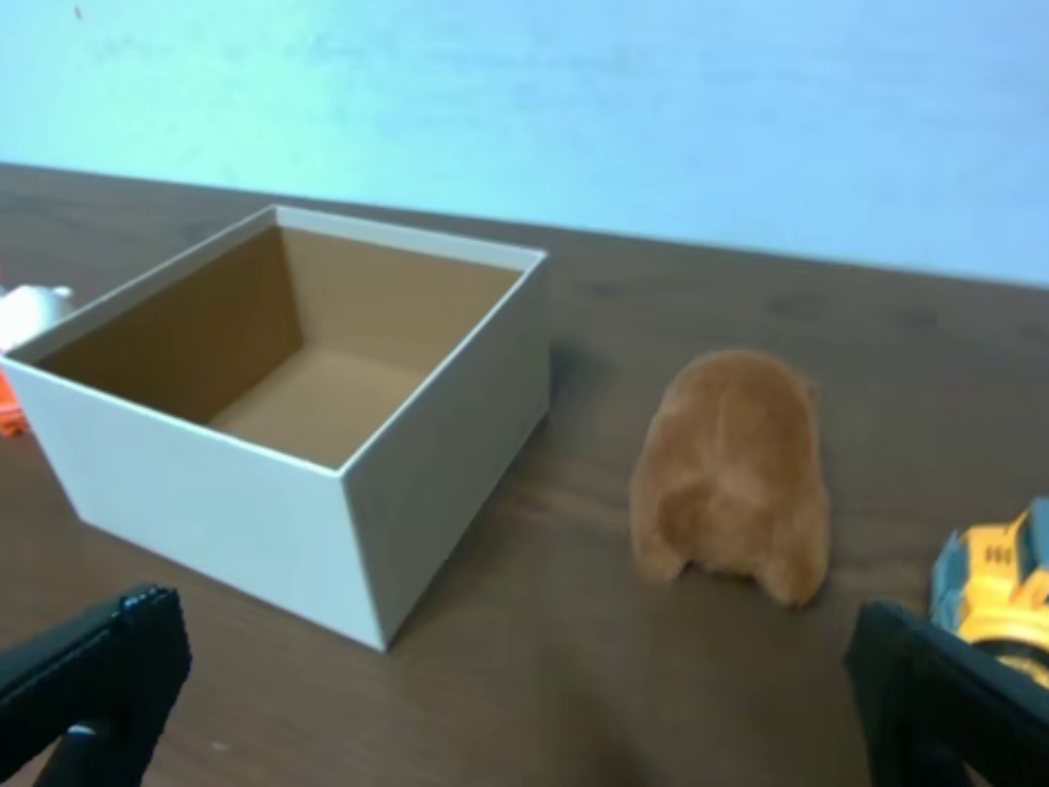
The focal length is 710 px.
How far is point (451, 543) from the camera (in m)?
0.33
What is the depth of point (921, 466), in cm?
37.8
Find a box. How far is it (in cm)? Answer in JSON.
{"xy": [283, 401], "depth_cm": 43.6}
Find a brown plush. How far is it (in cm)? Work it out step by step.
Pixel: (728, 499)
Endpoints: (719, 571), (763, 355)
Apparent size = √((763 - 719)² + (571 - 355)²) = 220 px
Real size ≈ 9.6 cm
Distance from the camera = focal length × real size / apparent size = 710 × 9.6 / 220 = 31.0 cm
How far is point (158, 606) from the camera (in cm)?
9.1
